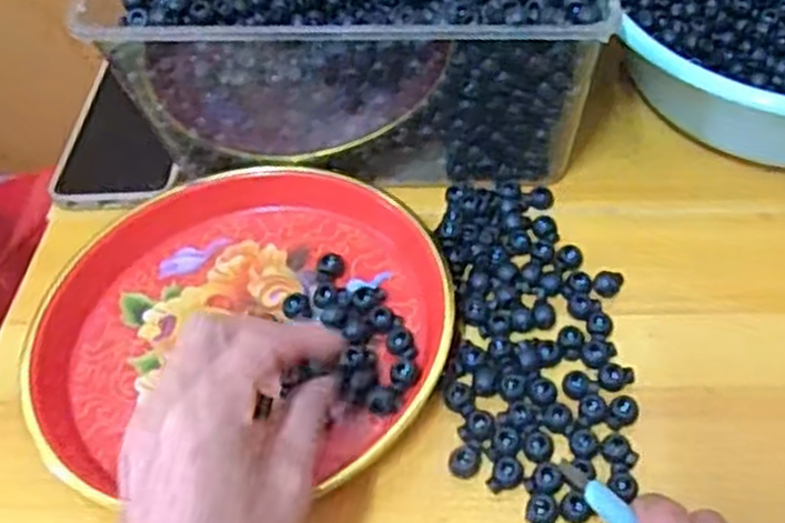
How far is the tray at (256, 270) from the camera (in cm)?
47.8
